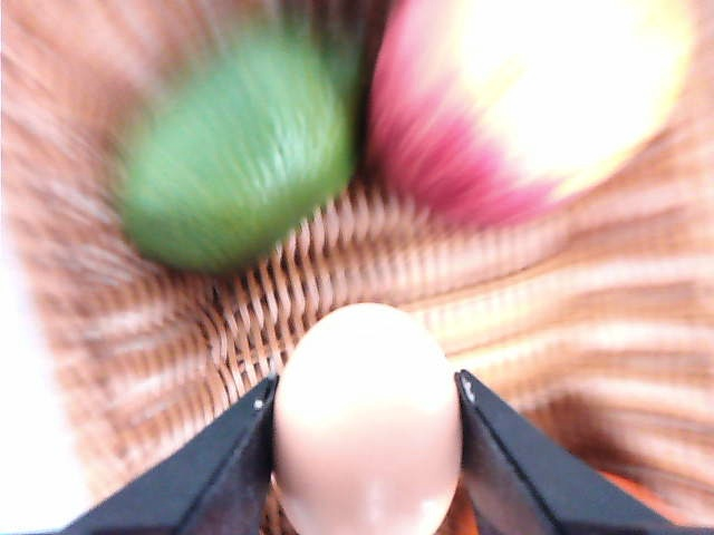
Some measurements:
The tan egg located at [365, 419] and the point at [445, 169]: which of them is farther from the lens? the point at [445, 169]
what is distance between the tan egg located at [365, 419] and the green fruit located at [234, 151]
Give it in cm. 7.9cm
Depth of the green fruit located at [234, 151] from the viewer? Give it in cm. 13.4cm
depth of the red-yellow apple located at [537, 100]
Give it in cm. 12.1cm
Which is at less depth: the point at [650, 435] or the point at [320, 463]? the point at [320, 463]
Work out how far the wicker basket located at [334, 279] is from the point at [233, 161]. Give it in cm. 6.8cm
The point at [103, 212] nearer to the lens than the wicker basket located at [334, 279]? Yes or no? yes
